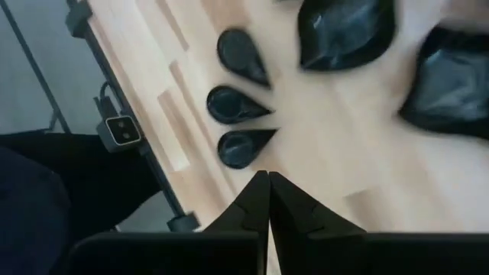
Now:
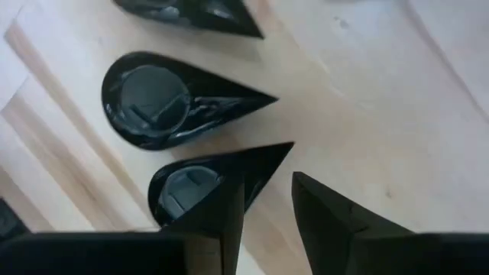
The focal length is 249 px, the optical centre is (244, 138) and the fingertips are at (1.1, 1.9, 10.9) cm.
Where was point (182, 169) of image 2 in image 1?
[235, 135]
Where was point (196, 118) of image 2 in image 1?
[244, 114]
